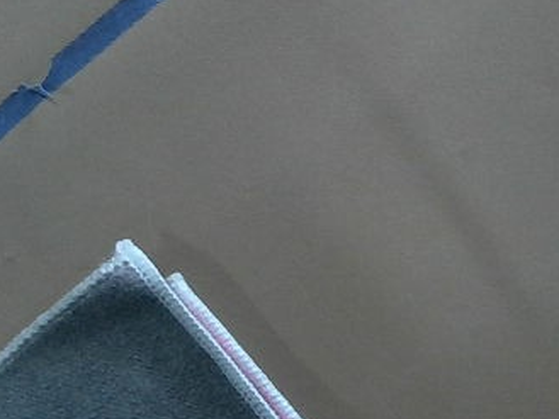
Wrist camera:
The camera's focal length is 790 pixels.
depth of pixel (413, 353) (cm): 28.0
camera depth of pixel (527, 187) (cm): 26.7
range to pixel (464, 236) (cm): 27.2
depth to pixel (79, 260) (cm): 29.3
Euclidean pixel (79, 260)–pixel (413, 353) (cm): 12.5
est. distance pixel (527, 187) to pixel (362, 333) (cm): 7.6
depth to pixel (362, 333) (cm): 28.2
